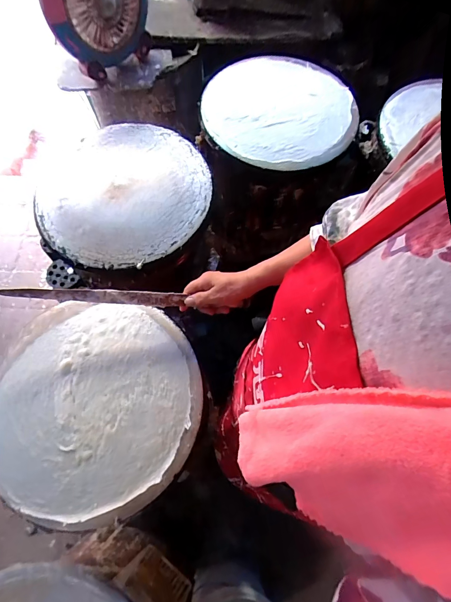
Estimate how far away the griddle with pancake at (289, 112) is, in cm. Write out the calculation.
Edges: (200, 112), (359, 113)
Real size ≈ 39.5 cm
Apparent size = √((359 - 200)² + (113 - 112)²) = 159 px
Focal length ≈ 320 px
Depth = focal length × real size / apparent size = 320 × 39.5 / 159 = 79.5 cm
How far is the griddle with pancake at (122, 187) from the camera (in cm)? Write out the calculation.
Edges: (33, 197), (211, 197)
Real size ≈ 39.5 cm
Apparent size = 211 - 33 = 178 px
Depth = focal length × real size / apparent size = 320 × 39.5 / 178 = 71.0 cm
